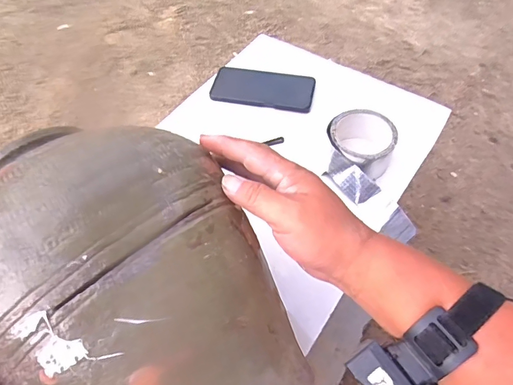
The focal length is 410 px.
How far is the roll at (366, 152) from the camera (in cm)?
58.1
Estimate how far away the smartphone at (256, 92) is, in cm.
68.7
